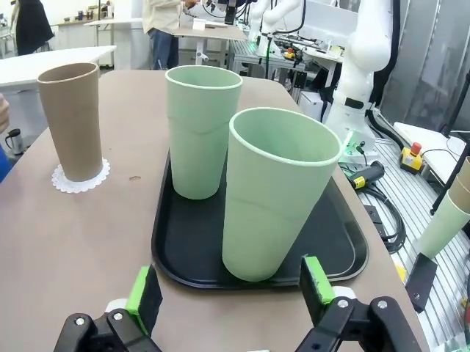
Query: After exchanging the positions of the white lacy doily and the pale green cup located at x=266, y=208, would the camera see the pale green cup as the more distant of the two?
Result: yes
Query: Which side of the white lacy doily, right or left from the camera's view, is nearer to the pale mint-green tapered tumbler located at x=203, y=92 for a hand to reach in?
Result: right
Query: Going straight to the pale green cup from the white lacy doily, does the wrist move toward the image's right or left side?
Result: right
